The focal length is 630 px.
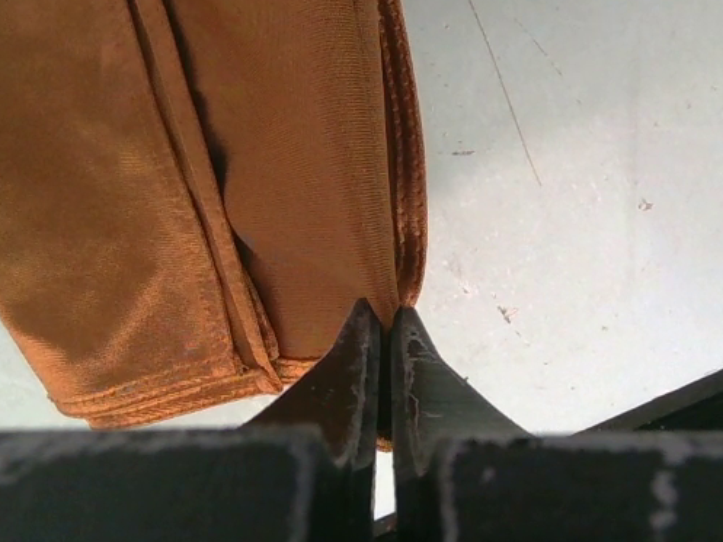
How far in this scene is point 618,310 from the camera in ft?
0.695

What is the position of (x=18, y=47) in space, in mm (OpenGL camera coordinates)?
(-99, 65, -182)

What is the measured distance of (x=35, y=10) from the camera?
17.9 centimetres

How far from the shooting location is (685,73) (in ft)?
0.603

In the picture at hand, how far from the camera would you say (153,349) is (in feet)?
0.696

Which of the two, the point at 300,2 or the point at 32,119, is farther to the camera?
the point at 32,119

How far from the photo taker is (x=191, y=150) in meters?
0.188

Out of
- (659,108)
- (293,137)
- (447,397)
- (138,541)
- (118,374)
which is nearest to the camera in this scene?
(138,541)

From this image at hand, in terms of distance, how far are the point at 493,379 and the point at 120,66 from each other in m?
0.158

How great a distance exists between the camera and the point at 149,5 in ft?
0.576

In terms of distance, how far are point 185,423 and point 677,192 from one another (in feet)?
0.617

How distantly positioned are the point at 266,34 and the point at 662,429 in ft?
0.641

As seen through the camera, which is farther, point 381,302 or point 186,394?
point 186,394

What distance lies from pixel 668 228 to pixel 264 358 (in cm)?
14.0

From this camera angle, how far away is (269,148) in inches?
6.94

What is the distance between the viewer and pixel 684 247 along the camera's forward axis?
0.667 feet

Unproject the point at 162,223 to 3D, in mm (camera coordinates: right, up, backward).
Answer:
(-62, 15, -198)

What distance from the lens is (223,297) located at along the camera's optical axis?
0.205 m

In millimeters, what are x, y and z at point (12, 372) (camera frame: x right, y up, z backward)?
(-122, -35, -226)

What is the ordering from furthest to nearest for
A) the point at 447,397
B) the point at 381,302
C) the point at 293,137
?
the point at 293,137 → the point at 381,302 → the point at 447,397

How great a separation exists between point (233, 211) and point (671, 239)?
0.143m

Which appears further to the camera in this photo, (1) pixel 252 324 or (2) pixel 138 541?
(1) pixel 252 324

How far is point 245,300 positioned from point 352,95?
0.083m
